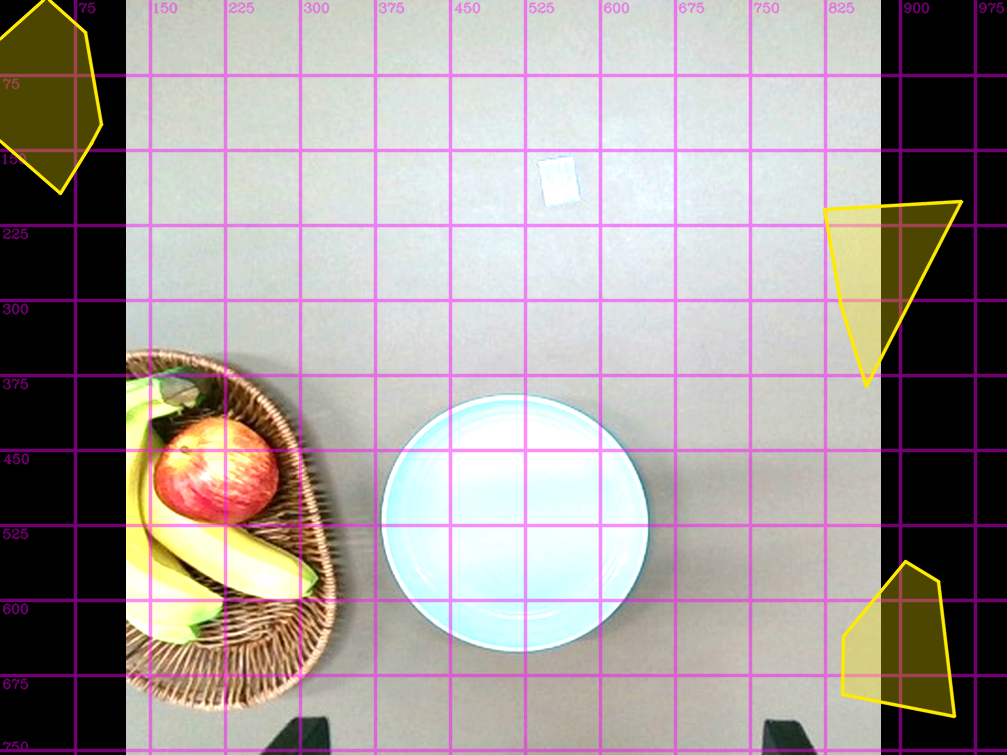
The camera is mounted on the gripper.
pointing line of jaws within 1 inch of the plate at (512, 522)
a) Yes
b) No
b
